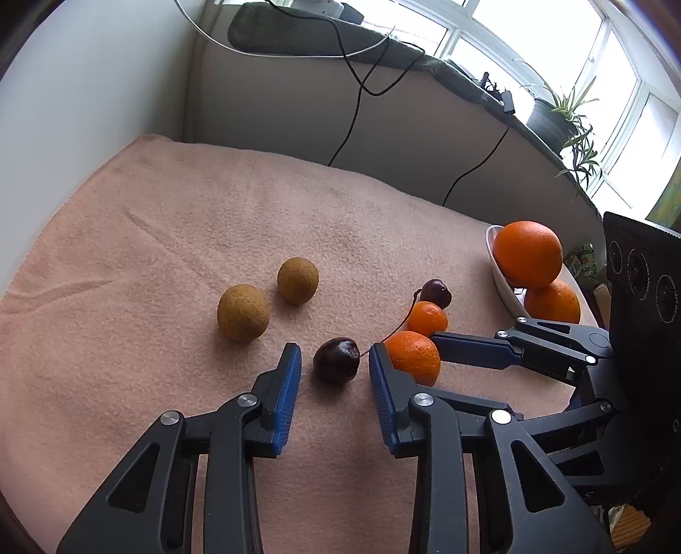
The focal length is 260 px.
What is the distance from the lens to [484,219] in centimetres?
52.9

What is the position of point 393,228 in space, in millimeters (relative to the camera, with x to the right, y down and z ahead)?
(55, -52, 241)

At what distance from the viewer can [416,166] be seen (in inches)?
16.51

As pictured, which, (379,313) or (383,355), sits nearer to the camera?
(383,355)

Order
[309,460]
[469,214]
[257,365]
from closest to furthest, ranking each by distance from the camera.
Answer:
1. [309,460]
2. [257,365]
3. [469,214]

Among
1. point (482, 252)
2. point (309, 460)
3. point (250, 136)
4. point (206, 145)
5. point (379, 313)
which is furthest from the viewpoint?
point (250, 136)

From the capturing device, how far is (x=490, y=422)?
63mm

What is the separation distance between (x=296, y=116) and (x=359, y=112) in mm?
97

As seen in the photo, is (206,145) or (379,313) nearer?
(379,313)

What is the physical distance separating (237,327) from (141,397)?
61mm

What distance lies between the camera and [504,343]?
0.12m

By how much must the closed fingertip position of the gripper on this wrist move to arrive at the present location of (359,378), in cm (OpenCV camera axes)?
(1.3, 1.7, 0.6)

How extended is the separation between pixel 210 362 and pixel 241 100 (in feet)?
1.26

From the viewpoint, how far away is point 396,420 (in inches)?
2.84

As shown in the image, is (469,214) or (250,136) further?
(469,214)

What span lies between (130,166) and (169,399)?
219mm

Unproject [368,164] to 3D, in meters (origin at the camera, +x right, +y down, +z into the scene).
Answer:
(0.056, -0.203, 0.413)

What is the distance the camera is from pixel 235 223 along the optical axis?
0.583 feet

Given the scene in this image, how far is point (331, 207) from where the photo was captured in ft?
0.75

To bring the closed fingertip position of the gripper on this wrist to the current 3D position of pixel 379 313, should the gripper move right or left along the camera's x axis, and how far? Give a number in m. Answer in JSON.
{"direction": "right", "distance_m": 0.029}

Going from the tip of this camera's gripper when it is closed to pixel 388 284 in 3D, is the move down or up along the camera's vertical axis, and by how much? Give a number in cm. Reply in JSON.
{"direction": "up", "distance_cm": 3.4}

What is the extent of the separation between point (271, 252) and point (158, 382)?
110 millimetres

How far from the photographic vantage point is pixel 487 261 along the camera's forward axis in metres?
0.28

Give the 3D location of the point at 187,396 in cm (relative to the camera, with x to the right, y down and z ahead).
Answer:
(-6.8, 5.2, 9.8)

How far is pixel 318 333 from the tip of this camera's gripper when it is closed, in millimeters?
21

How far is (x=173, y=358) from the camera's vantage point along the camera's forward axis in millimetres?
106

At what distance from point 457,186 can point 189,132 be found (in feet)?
1.67
